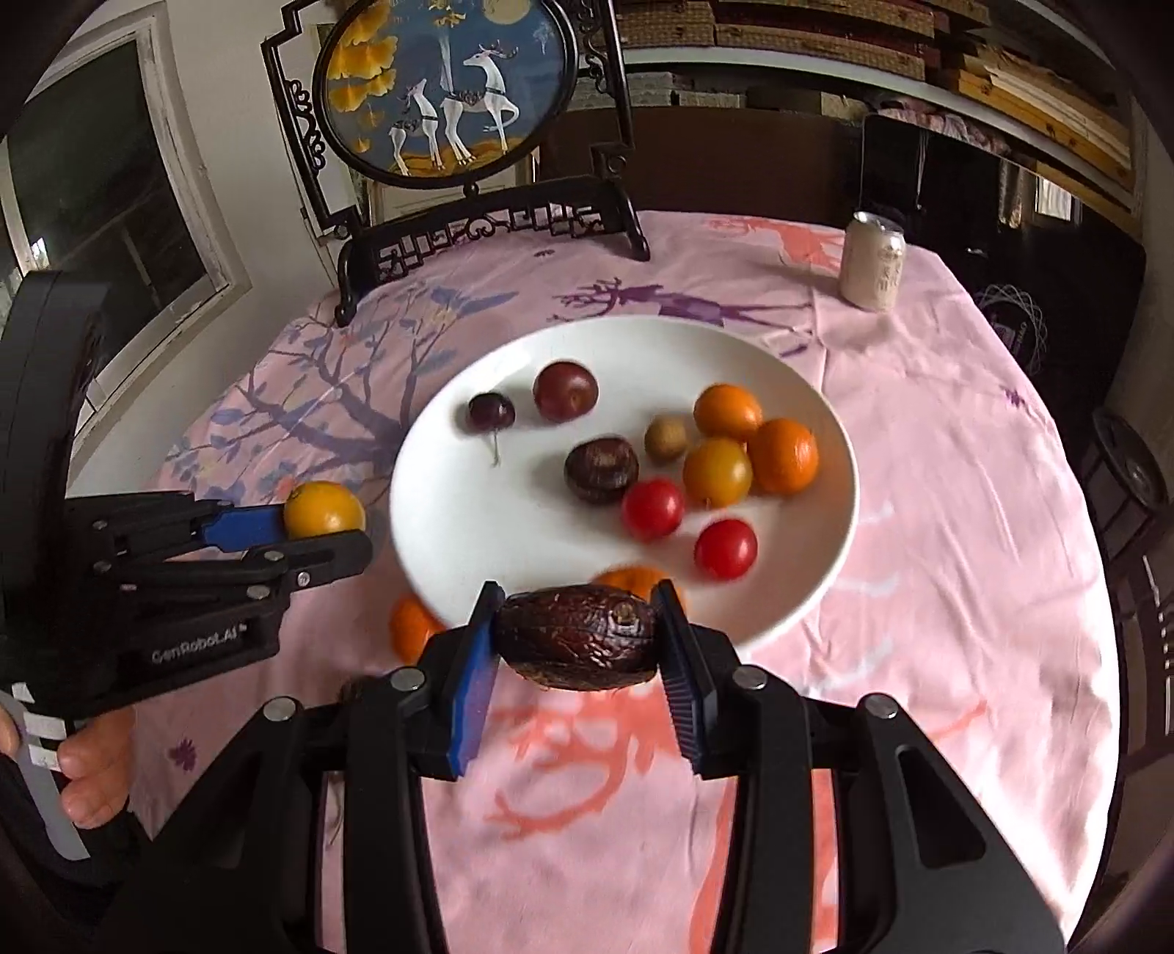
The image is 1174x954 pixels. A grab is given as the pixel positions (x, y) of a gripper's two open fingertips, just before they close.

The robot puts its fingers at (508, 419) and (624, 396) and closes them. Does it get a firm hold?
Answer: No

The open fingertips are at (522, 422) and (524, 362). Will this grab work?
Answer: No

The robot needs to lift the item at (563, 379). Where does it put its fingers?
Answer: [[520, 393], [618, 425]]

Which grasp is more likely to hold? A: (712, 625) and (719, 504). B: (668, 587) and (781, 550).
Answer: B

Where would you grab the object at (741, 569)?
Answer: [[674, 571], [772, 559]]

